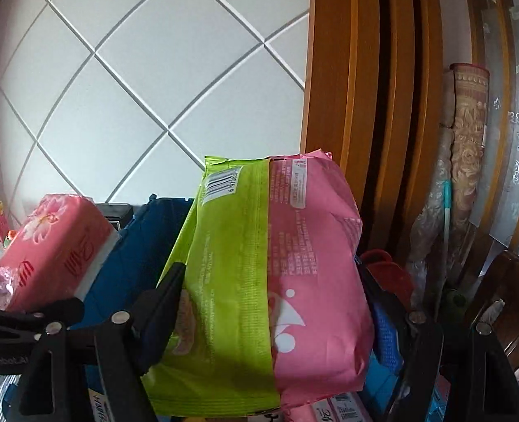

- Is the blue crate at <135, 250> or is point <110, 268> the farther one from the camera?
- I think the blue crate at <135, 250>.
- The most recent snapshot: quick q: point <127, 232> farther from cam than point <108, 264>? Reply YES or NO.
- YES
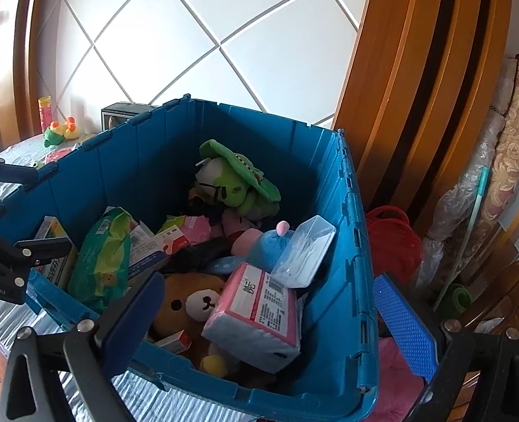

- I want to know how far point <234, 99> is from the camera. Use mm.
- I'd say 805 millimeters.
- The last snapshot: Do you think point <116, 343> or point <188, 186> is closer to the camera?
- Going with point <116, 343>.
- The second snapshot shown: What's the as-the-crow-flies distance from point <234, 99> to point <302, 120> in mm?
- Roughly 244 millimeters in a straight line.
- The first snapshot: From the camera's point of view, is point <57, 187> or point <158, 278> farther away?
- Point <57, 187> is more distant.
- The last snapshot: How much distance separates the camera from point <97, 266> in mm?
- 247 millimeters, roughly.
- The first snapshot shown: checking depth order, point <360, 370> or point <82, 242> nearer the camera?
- Pretty sure it's point <360, 370>.
